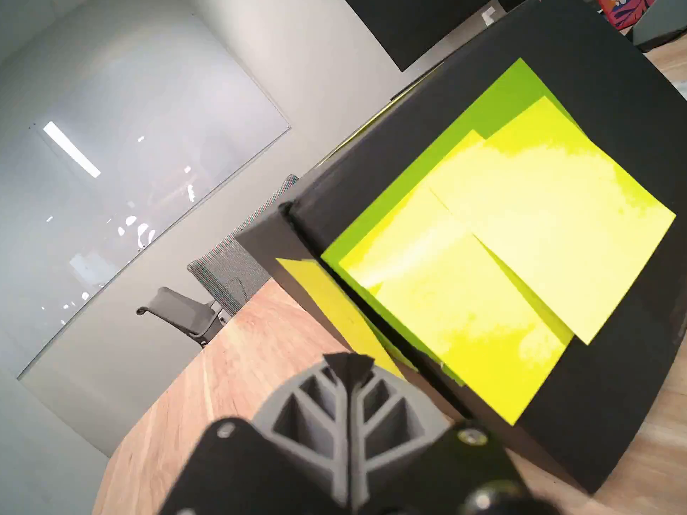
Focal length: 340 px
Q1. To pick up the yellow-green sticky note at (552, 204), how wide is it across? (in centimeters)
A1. 7.6 centimeters

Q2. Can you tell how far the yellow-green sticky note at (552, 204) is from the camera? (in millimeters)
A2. 122 millimeters

